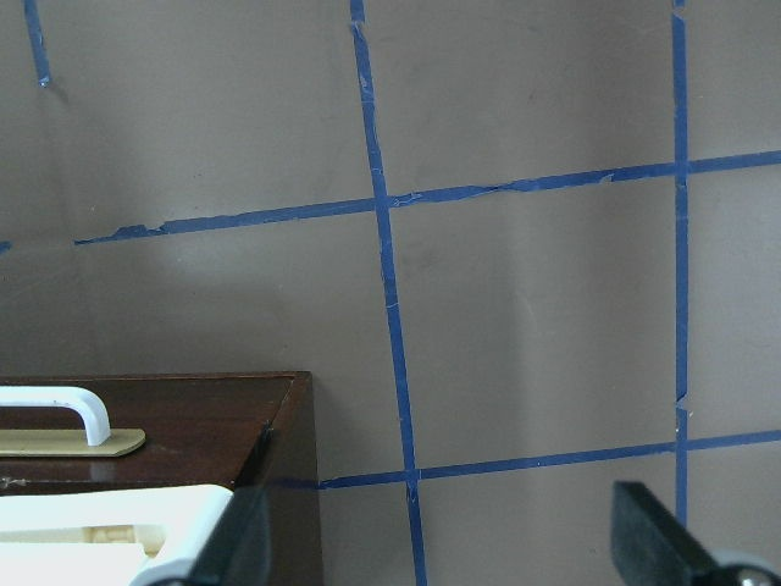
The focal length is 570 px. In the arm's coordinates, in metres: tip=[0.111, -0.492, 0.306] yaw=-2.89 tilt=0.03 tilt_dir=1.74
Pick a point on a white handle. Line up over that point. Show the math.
White handle: pixel (79, 399)
Where the gripper would land: (409, 309)
Error right in the image ≈ -0.183 m
Error up in the image ≈ -0.018 m
Image right, in the arm's axes = (cos(yaw), sin(yaw)) = (cos(-2.89), sin(-2.89)) = (-0.969, -0.249)
Image up, in the arm's axes = (-sin(yaw), cos(yaw)) = (0.249, -0.969)
Move = error right * image right + error up * image up = -0.183 * (-0.969, -0.249) + (-0.018) * (0.249, -0.969) = (0.173, 0.063) m
Target = tip + move = (0.111, -0.492) + (0.173, 0.063) = (0.284, -0.429) m
Distance to move = sqrt(0.173^2 + 0.063^2) = 0.184 m
Lined up to begin with (within 0.02 m)? 0.184 >= 0.02, so no
